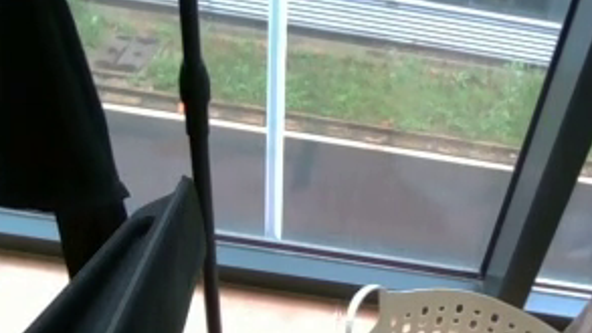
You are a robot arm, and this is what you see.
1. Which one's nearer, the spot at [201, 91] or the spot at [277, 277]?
the spot at [201, 91]
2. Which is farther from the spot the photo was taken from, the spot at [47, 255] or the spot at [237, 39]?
the spot at [47, 255]
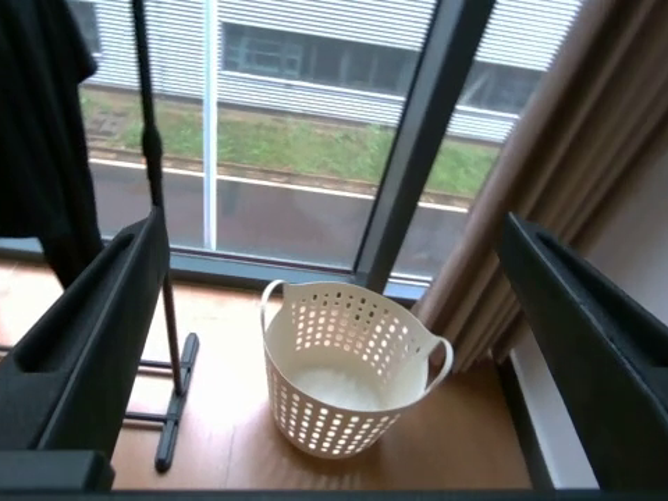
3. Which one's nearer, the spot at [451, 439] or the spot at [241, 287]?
the spot at [451, 439]
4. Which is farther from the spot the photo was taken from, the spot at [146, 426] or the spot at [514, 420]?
the spot at [514, 420]
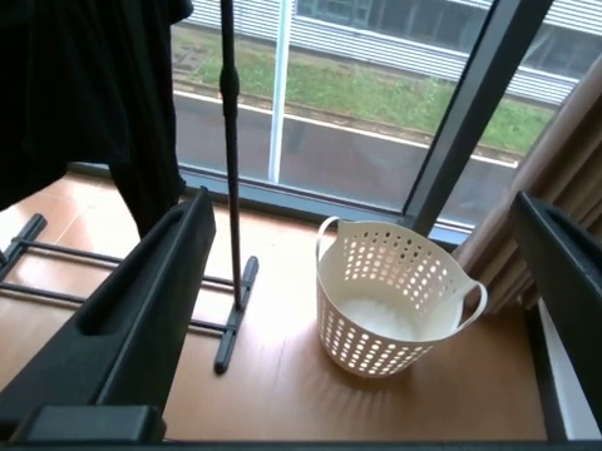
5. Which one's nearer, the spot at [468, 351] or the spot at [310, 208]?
the spot at [468, 351]
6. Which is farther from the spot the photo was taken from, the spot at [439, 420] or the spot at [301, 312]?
the spot at [301, 312]
